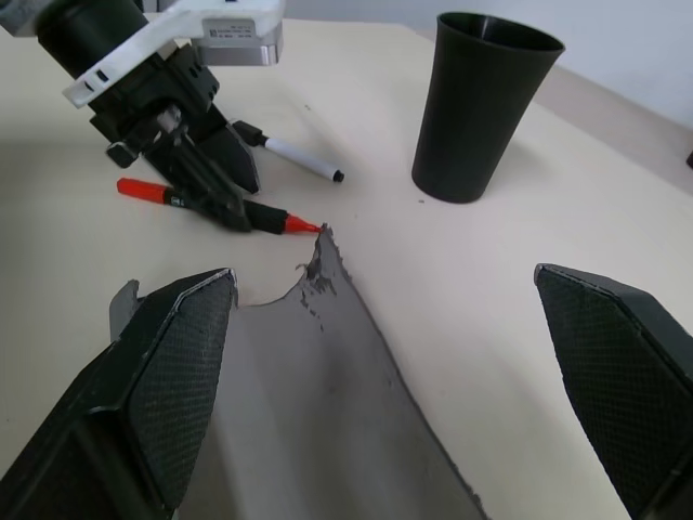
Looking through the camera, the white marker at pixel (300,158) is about 33.4 cm away.
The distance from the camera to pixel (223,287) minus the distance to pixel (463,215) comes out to -22.0 cm.
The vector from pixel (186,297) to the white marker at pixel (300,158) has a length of 27.1 cm.
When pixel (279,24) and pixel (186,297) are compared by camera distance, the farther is pixel (279,24).
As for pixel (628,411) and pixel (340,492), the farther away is pixel (340,492).
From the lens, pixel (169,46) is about 21.8 cm away.
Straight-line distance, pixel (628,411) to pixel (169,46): 24.2 cm.
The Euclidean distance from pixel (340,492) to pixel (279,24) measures 21.6 cm.
